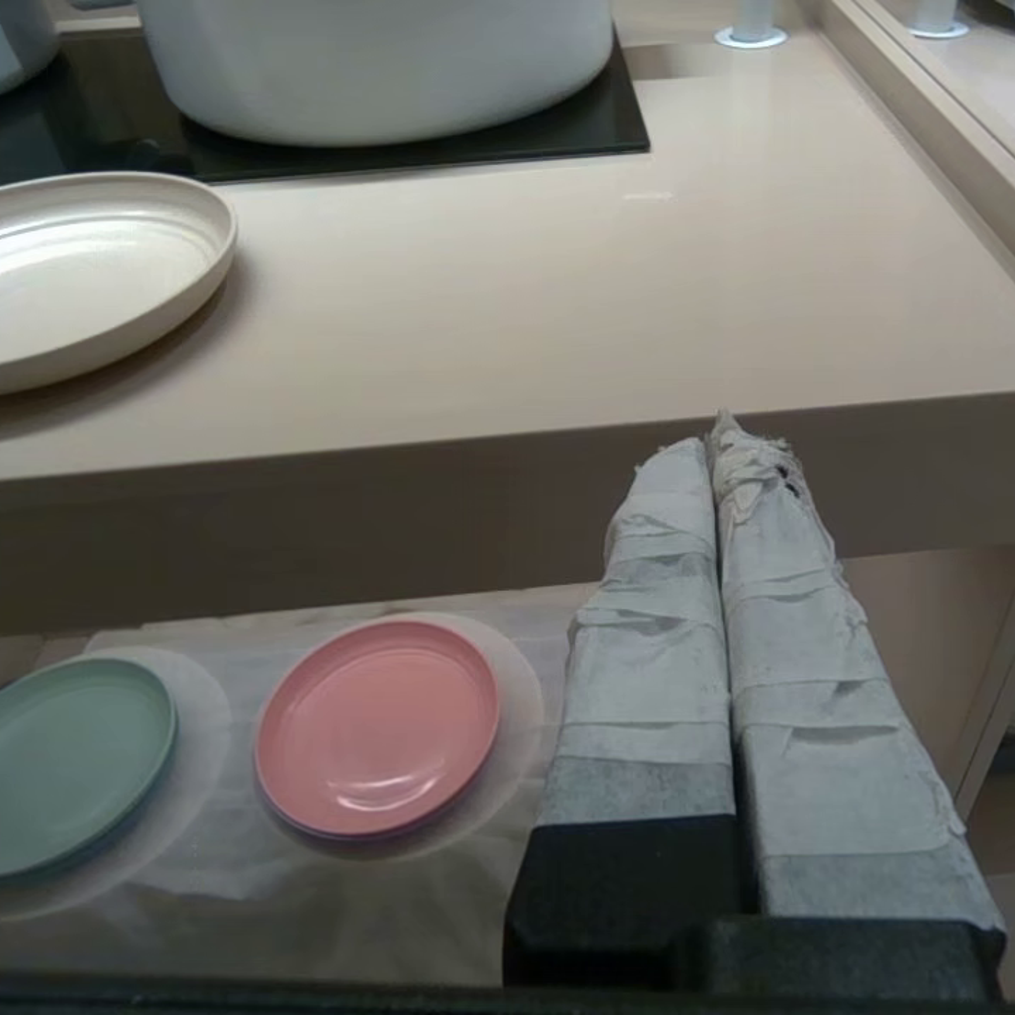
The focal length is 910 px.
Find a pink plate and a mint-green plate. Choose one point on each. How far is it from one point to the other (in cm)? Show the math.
Pink plate: pixel (375, 726), depth: about 73.0 cm
Mint-green plate: pixel (45, 767), depth: about 72.1 cm
Offset across the image: about 26.7 cm
Depth offset = 73.0 - 72.1 = 0.9 cm
Total distance = sqrt(offset across the image^2 + depth offset^2) = sqrt(26.7^2 + 0.9^2) = 26.7 cm
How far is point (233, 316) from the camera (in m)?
0.425
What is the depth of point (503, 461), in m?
0.363
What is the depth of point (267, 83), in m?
0.532
